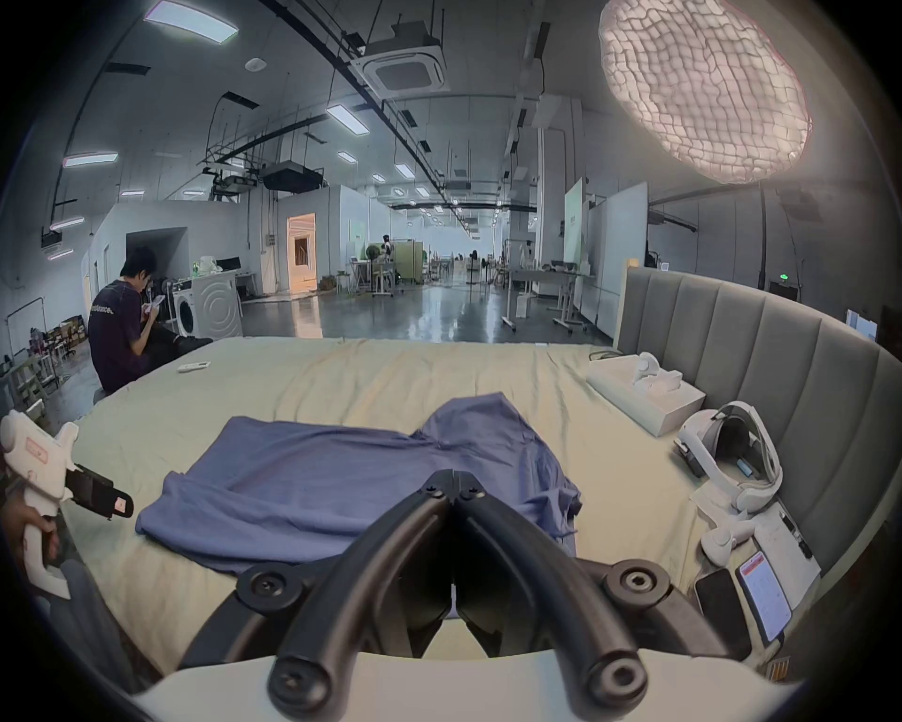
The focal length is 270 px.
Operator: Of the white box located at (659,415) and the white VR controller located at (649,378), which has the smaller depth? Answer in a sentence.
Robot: The white box is closest.
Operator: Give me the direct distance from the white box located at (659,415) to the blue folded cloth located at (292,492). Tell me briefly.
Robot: Roughly 701 millimetres.
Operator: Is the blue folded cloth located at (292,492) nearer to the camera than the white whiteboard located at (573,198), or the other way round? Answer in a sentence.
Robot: It's the blue folded cloth.
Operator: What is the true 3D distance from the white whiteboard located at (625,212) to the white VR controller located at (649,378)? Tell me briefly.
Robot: approx 2842 millimetres
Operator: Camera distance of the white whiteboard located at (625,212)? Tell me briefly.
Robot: 2264 millimetres.
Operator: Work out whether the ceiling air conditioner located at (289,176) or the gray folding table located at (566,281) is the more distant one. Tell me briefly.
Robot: the ceiling air conditioner
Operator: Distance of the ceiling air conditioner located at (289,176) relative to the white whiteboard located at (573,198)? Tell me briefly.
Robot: Approximately 6550 millimetres.
